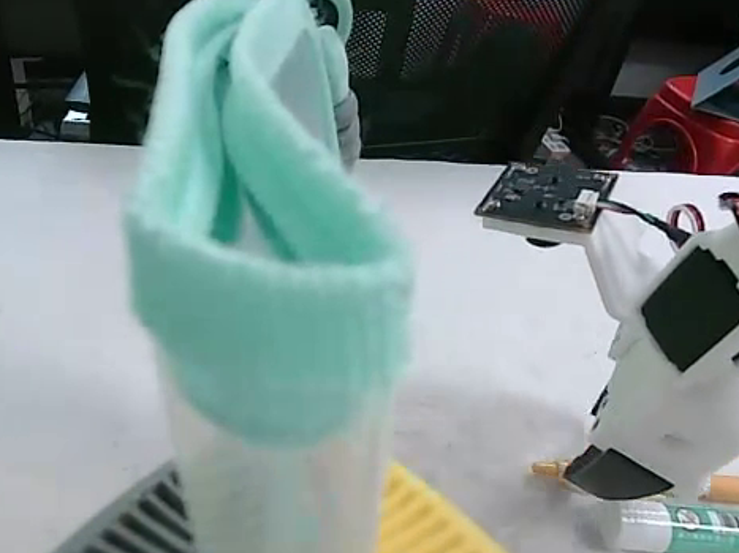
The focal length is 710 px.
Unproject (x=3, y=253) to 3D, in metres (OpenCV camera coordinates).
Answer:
(-0.197, -0.012, 0.374)

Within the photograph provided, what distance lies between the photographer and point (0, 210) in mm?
401

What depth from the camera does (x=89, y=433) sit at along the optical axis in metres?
0.30

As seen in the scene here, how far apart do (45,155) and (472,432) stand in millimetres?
319

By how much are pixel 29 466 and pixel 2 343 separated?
74mm

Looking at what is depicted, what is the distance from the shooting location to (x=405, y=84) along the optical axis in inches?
26.32

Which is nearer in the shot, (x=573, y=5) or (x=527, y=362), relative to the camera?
(x=527, y=362)

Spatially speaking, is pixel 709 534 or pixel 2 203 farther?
pixel 2 203

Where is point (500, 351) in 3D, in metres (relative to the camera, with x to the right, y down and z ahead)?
(0.066, 0.038, 0.366)

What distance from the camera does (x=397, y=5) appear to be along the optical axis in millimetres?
619

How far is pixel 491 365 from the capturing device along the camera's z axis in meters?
0.36

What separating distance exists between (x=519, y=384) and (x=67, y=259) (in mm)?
245

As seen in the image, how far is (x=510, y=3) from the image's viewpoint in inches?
25.24

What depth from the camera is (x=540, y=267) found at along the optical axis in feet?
1.38

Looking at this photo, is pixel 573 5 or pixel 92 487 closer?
pixel 92 487

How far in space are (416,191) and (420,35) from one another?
0.771ft

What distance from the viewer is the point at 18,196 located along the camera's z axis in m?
0.41
